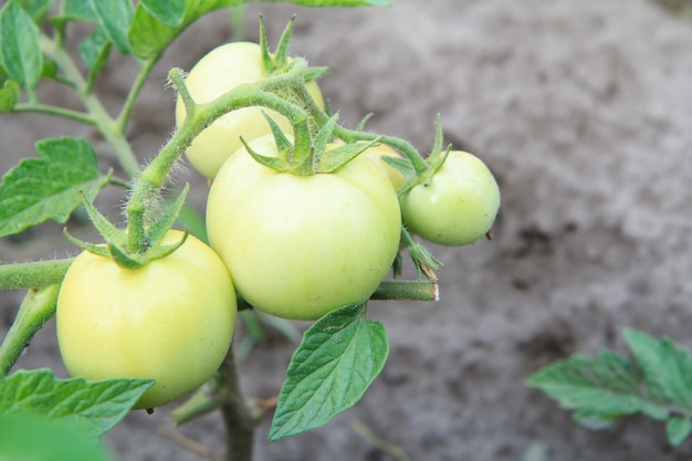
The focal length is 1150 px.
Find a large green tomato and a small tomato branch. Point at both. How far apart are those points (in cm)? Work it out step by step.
Large green tomato: pixel (302, 233), depth ≈ 36.7 cm
Small tomato branch: pixel (195, 127), depth ≈ 38.1 cm
Difference in the image plane ≈ 5.0 cm
Depth difference = 38.1 - 36.7 = 1.4 cm
Total distance = √(difference in the image plane² + depth difference²) = √(5.0² + 1.4²) = 5.2 cm
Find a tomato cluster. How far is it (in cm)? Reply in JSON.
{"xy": [262, 238], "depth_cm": 36.9}
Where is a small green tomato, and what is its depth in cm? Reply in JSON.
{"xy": [453, 202], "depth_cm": 41.7}
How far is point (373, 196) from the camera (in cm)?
38.1
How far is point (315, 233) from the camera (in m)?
0.368
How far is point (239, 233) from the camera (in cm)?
37.6
